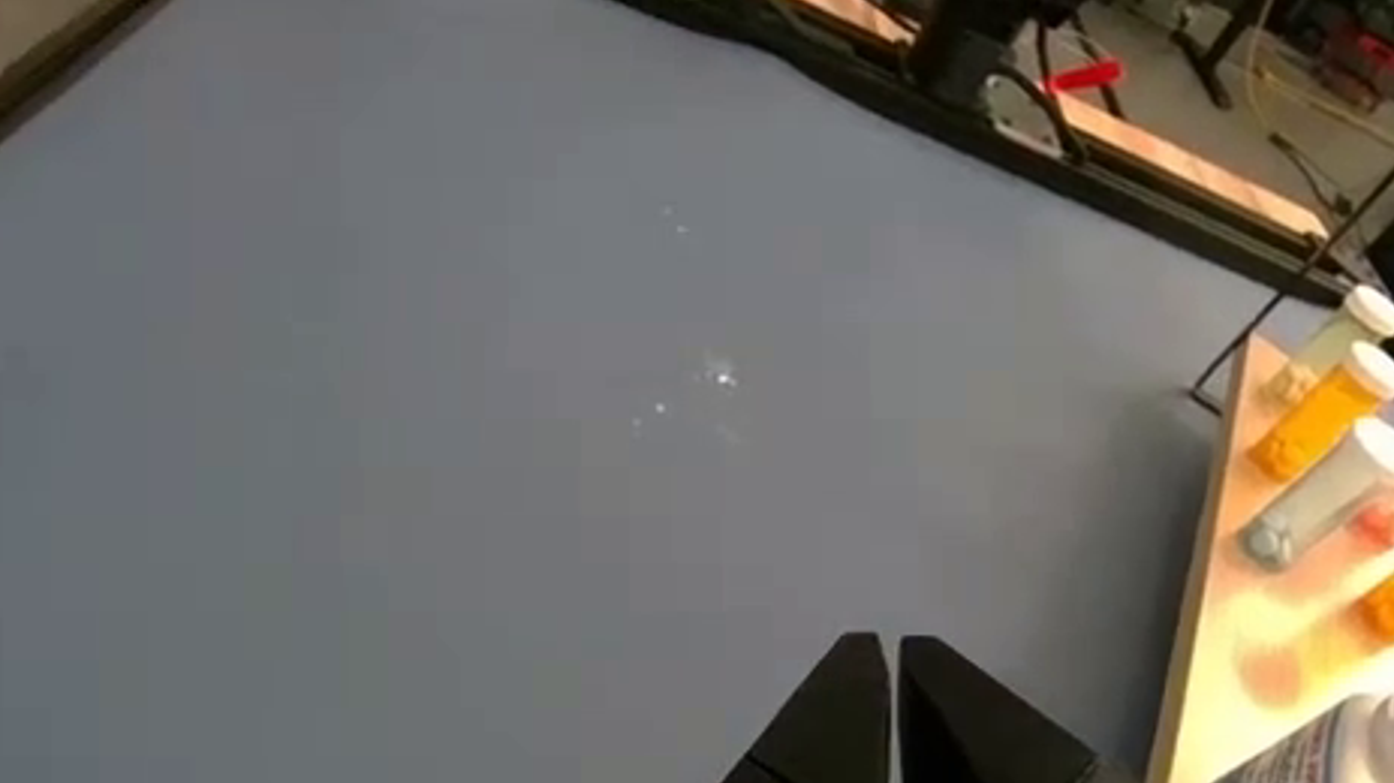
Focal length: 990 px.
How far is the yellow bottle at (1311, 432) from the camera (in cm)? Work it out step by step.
Physical size ≈ 6.2 cm
Edges: (1270, 474), (1387, 357)
Size in the image = sqrt((1387 - 1270)^2 + (474 - 357)^2) = 165 px
Depth = focal length * physical size / size in the image = 990 * 6.2 / 165 = 37.2 cm
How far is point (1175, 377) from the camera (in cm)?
52.9
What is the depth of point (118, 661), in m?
0.225
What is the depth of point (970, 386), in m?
0.446
